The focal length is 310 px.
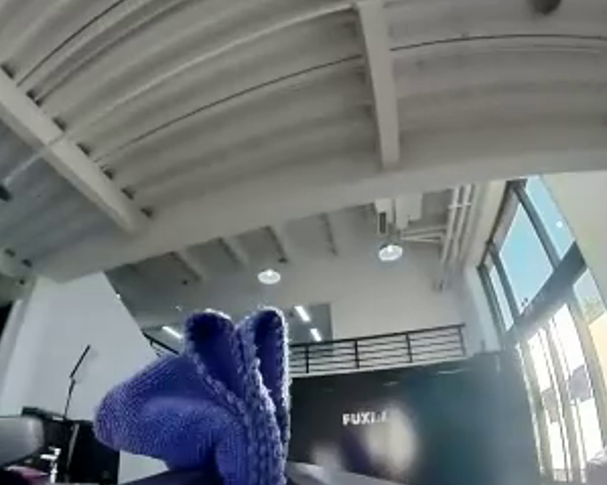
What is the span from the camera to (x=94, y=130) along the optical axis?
5.743 ft

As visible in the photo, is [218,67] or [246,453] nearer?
[246,453]

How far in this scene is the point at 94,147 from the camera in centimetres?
183.8

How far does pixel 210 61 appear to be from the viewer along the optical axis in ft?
5.16

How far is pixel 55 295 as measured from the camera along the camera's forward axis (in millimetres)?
2713

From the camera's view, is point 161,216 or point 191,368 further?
point 161,216

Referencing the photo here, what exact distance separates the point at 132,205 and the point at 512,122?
280.2 centimetres

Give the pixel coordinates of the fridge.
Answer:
[459,421]

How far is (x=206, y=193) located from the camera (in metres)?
2.30

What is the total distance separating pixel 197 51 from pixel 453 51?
1366mm

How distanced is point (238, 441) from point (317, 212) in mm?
2109

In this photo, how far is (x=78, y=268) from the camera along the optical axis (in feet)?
8.21

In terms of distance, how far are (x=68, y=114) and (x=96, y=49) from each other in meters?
0.50

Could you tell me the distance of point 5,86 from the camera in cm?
128.0

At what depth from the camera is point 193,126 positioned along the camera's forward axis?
1864mm

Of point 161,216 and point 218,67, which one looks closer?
point 218,67

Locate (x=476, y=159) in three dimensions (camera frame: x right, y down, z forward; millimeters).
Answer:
(1084, -548, 1880)

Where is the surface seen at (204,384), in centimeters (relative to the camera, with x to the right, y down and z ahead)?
(-3.1, 4.5, 8.7)

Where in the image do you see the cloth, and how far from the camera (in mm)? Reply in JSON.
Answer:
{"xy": [222, 439], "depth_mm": 77}
